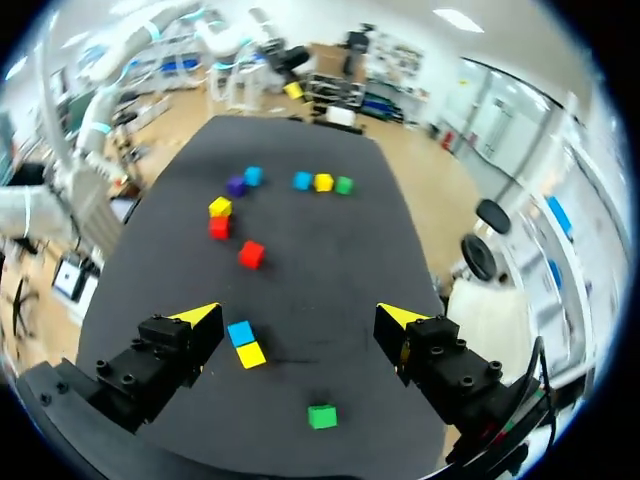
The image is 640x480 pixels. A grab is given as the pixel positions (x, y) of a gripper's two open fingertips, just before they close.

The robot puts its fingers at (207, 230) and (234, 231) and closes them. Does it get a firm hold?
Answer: Yes

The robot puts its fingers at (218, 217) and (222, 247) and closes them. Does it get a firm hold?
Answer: No

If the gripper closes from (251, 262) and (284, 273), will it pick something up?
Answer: No

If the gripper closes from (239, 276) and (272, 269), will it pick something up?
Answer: No

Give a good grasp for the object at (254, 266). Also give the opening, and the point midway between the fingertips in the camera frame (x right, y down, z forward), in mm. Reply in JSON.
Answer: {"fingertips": [[239, 252], [266, 264]], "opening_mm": 53, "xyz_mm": [-92, 44, 350]}

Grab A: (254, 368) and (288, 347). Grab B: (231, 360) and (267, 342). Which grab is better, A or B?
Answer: B

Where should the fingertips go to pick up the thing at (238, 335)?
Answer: [[230, 352], [263, 340]]

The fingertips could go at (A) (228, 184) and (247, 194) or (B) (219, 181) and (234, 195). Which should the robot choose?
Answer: A

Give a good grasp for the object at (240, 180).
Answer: [[224, 190], [249, 188]]

